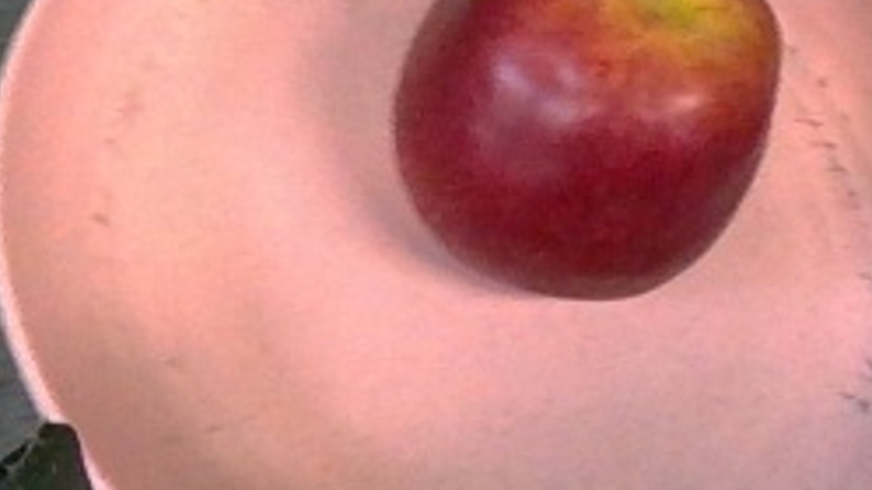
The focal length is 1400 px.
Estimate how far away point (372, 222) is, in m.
0.310
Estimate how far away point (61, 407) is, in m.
0.244
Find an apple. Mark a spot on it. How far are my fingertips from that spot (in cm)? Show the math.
Where the fingertips would meet: pixel (634, 485), depth ≈ 10.2 cm
Apple: pixel (590, 82), depth ≈ 25.8 cm
Ahead = object depth - fingertip depth = 25.8 - 10.2 = 15.6 cm
Right of the fingertips ≈ 0.5 cm
Down from the fingertips ≈ -4.1 cm
Total distance = sqrt(ahead^2 + right^2 + down^2) = sqrt(15.6^2 + 0.5^2 + (-4.1)^2) = 16.1 cm
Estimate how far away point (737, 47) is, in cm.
27.0
